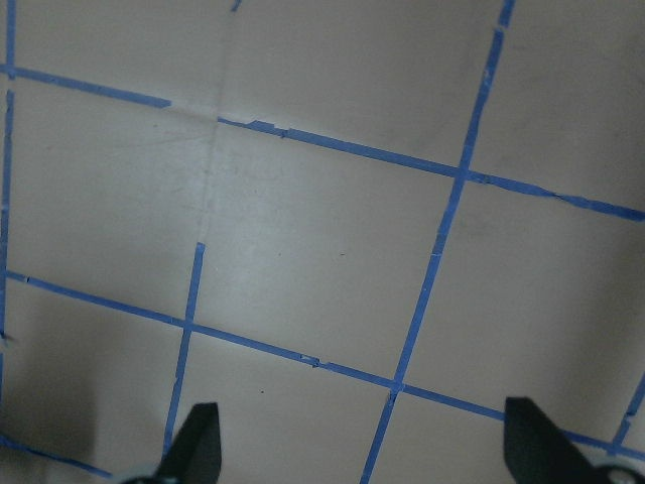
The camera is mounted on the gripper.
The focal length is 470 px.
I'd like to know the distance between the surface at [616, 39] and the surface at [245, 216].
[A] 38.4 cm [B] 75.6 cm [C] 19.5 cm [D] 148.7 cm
A
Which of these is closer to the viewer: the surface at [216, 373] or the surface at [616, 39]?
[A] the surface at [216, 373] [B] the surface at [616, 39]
B
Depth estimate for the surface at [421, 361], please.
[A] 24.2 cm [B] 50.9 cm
B
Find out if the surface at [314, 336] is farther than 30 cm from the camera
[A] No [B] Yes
B
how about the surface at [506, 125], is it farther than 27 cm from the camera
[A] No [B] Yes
B
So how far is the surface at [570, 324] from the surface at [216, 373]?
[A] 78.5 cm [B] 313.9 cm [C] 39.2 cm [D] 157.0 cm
C
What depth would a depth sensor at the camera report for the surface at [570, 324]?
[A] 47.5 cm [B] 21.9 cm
A
